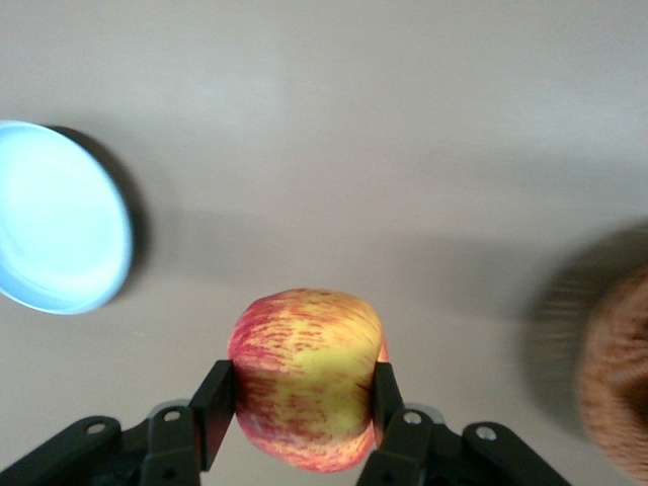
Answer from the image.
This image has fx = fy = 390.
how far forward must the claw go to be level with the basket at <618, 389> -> 0.180m
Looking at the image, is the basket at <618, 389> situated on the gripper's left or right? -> right
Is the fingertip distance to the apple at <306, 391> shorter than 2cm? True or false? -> false
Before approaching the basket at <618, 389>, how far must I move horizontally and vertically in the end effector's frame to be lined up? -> 0.272m to the right, then 0.082m down
